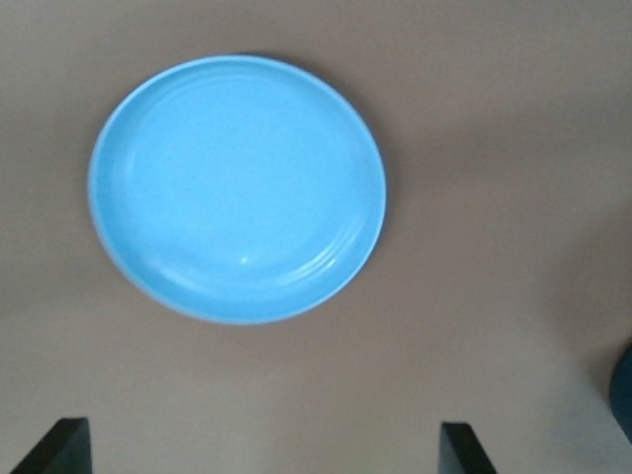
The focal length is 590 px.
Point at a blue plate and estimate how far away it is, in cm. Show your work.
Position in the image: (236, 172)
Edge pixels: (89, 189), (384, 189)
Apparent size = 384 − 89 = 295 px
True size ≈ 20.1 cm
Depth = focal length × true size ÷ apparent size = 590 × 20.1 ÷ 295 = 40.2 cm
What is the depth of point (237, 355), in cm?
49.2
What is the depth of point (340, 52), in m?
0.383
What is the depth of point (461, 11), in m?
0.374
